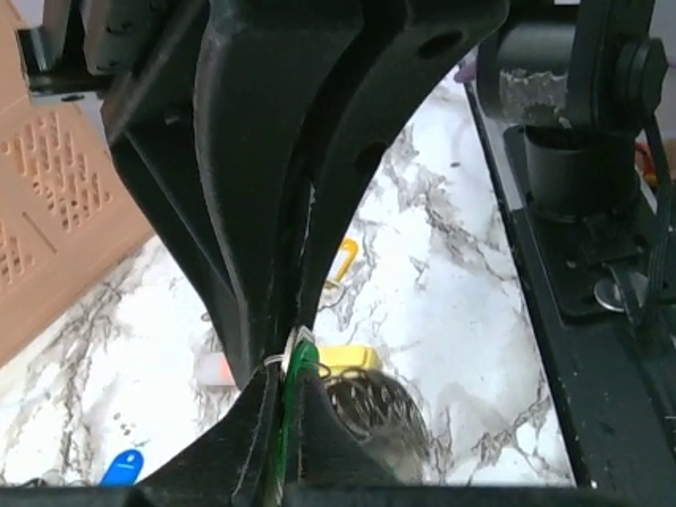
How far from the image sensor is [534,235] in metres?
0.411

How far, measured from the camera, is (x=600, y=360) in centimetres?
33.3

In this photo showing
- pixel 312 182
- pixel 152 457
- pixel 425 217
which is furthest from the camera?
pixel 425 217

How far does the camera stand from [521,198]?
0.443m

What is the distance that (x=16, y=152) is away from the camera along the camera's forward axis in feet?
1.473

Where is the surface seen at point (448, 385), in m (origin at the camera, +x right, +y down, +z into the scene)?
(0.062, 0.075, 0.348)

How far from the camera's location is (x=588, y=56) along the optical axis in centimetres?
30.3

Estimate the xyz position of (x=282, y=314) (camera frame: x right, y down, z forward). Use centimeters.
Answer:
(-1.4, 1.5, 15.4)

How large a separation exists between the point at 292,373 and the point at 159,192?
0.203 feet

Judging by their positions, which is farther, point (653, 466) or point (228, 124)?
point (653, 466)

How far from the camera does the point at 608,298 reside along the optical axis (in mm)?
351

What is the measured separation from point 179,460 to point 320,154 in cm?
6.5

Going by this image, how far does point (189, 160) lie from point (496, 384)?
0.245m

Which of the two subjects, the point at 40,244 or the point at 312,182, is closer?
the point at 312,182

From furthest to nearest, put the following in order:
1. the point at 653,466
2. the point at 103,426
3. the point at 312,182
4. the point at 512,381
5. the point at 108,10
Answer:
the point at 103,426 > the point at 512,381 > the point at 653,466 > the point at 312,182 > the point at 108,10

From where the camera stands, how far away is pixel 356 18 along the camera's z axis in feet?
0.296

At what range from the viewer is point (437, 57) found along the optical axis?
10.9 centimetres

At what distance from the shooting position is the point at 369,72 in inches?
4.14

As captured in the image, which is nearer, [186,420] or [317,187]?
[317,187]

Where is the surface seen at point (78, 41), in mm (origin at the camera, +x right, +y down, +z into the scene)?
(-57, -47, 139)

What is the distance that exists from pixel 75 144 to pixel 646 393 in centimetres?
42.5

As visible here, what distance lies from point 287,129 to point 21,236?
0.426 m

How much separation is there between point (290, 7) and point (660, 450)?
0.287 meters
